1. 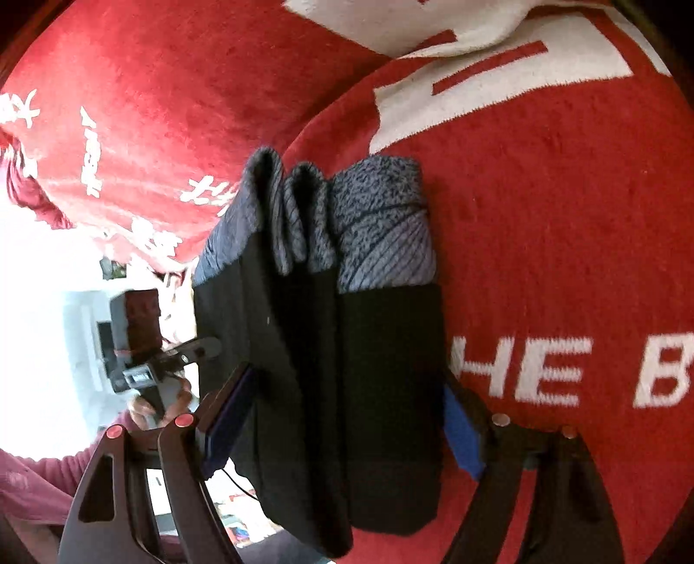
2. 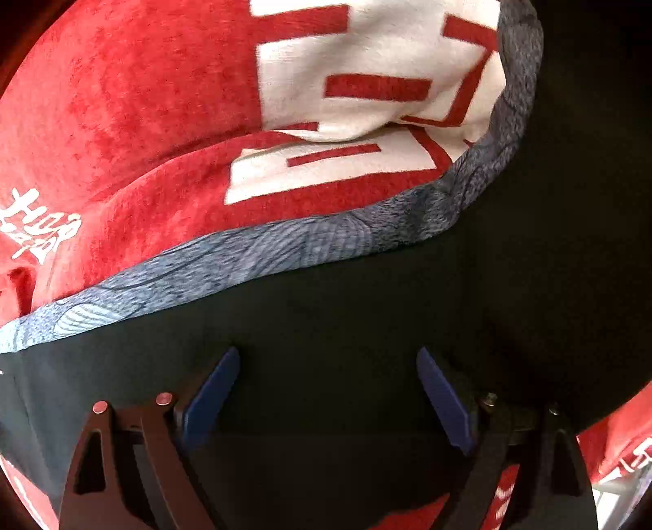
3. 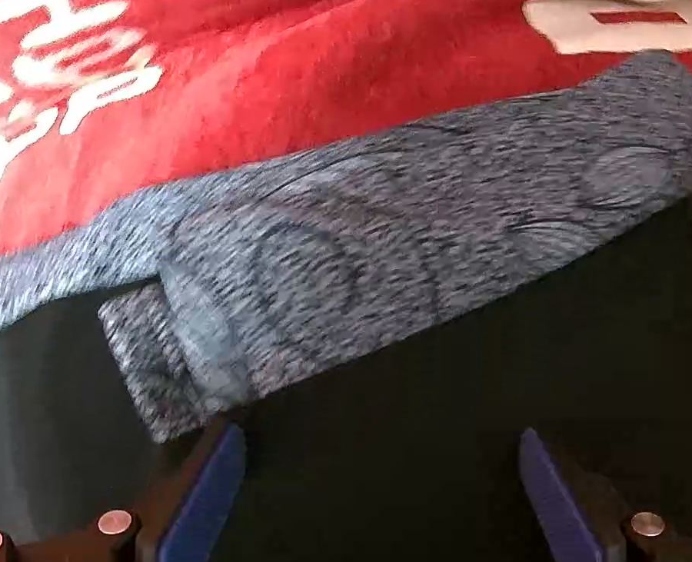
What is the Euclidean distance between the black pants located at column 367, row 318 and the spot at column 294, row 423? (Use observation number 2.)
~0.062 m
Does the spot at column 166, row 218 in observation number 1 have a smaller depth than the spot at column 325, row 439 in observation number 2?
No
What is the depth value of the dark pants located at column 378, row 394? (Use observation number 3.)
~0.132 m
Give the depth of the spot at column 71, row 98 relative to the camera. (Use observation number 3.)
~0.221 m
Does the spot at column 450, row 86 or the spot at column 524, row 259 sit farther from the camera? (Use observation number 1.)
The spot at column 450, row 86
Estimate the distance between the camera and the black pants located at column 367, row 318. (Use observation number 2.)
~0.118 m
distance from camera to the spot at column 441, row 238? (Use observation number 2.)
~0.134 m
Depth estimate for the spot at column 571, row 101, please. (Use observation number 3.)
~0.136 m
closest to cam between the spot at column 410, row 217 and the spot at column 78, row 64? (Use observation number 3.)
The spot at column 410, row 217
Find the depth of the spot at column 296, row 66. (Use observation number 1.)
~0.111 m
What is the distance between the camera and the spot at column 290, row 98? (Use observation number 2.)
~0.138 m
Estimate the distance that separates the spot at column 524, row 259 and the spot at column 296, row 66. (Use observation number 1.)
~0.155 m
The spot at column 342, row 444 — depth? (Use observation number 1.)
~0.092 m
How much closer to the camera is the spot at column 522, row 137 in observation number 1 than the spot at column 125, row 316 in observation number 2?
0.030 m
